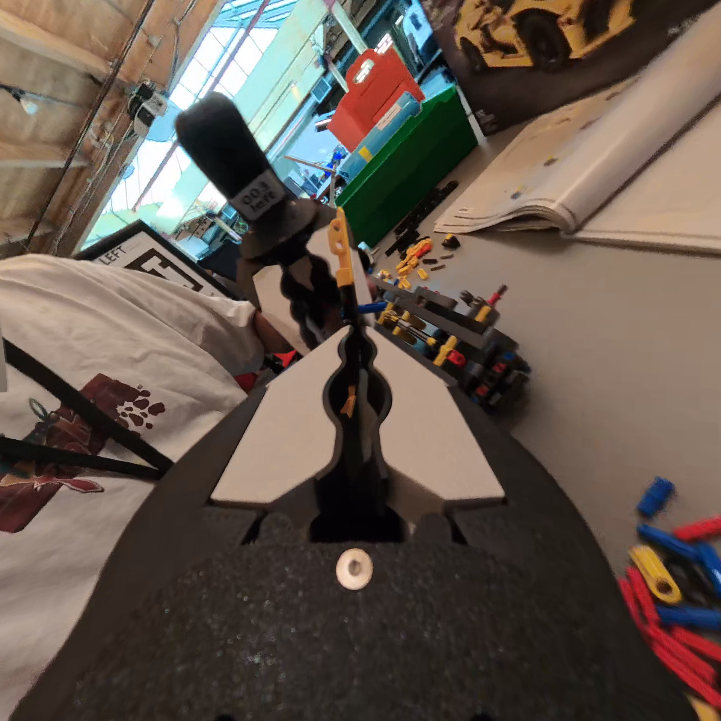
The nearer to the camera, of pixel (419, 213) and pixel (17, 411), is pixel (17, 411).
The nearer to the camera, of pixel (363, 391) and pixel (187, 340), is pixel (363, 391).
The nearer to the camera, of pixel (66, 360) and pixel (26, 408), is pixel (26, 408).
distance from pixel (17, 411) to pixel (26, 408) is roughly 0.5 cm
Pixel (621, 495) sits 12.9 cm from the camera.
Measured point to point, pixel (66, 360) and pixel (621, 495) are 42.0 cm apart.
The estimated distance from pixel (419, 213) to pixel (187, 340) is 42.9 cm.
